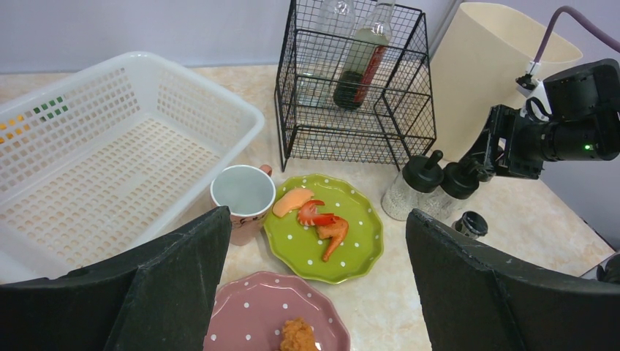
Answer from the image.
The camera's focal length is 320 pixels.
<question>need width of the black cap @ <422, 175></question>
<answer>64 mm</answer>
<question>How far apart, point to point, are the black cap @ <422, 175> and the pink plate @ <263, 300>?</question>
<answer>298 mm</answer>
